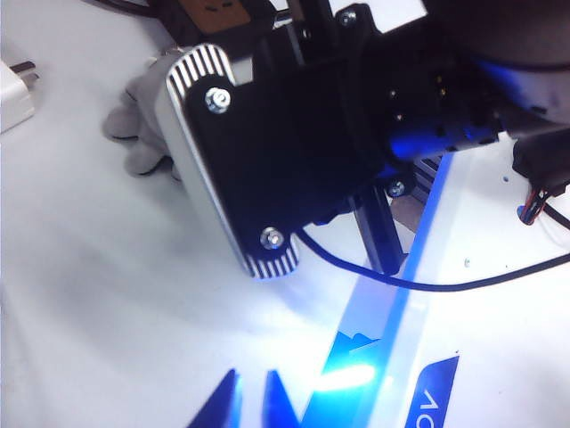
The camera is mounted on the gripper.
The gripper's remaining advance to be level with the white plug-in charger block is 16.5 cm.
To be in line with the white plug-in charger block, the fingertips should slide 14.9 cm left.
